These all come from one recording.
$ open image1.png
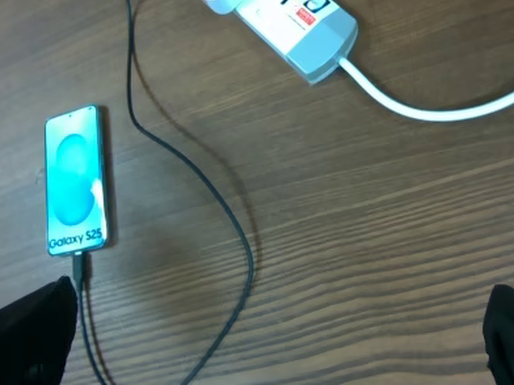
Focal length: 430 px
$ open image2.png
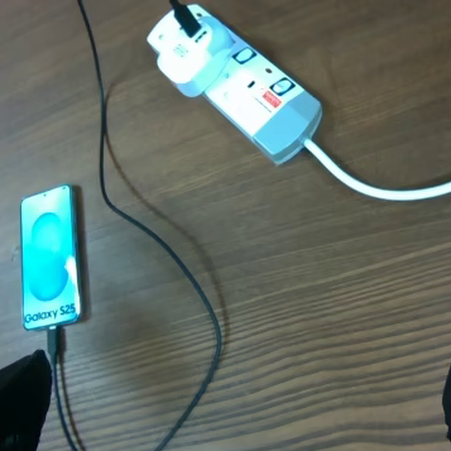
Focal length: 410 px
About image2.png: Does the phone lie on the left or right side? left
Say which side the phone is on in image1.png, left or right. left
